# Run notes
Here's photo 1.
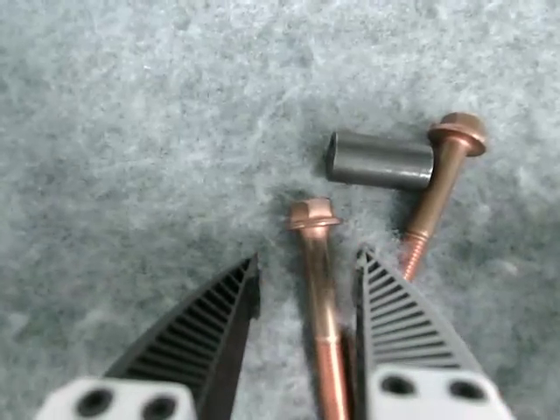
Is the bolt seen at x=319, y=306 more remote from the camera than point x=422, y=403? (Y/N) Y
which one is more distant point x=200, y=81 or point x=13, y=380 Point x=200, y=81
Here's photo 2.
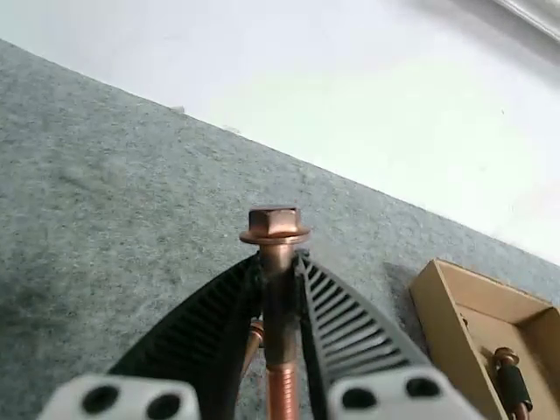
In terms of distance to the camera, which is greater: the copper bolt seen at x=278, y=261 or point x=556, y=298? Point x=556, y=298
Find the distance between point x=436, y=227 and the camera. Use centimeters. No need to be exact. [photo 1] 14 cm
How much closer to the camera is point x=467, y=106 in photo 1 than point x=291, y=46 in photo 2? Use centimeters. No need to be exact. 25 cm
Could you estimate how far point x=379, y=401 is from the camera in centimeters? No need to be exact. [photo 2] 7 cm
